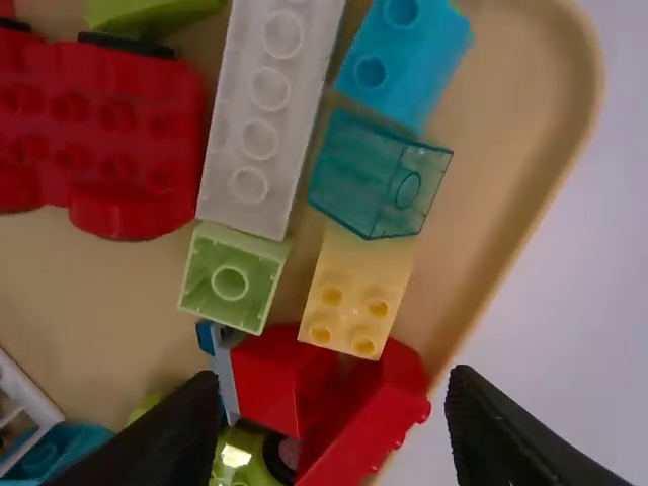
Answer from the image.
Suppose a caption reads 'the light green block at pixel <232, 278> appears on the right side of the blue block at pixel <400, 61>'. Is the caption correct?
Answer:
no
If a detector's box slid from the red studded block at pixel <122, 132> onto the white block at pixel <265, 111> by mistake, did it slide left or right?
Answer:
right
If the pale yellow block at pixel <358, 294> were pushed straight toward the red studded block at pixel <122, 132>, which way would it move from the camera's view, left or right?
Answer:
left
